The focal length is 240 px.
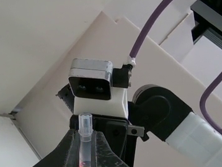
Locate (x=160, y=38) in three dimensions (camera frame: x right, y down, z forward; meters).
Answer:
(0.312, -0.281, 1.585)

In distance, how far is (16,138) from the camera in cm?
77.5

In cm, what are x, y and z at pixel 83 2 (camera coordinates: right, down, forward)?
(-8.5, -24.4, 75.6)

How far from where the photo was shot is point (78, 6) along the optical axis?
75.5cm

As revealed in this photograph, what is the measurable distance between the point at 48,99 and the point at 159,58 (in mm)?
437

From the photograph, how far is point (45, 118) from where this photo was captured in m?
0.90

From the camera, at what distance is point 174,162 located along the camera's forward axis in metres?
0.73

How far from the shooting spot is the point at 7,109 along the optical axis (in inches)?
33.31

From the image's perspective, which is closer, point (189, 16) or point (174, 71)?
point (174, 71)

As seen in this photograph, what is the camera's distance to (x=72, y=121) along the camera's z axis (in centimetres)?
24.6

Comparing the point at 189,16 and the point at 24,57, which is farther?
the point at 189,16

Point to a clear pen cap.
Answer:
(85, 125)

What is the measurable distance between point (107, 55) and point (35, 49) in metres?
0.24

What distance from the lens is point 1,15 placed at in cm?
58.7

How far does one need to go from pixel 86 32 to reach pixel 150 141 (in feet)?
1.46

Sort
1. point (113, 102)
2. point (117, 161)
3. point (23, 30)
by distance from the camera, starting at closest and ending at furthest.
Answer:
point (117, 161) < point (113, 102) < point (23, 30)

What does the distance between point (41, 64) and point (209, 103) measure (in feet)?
1.78

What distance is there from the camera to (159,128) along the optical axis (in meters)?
0.31
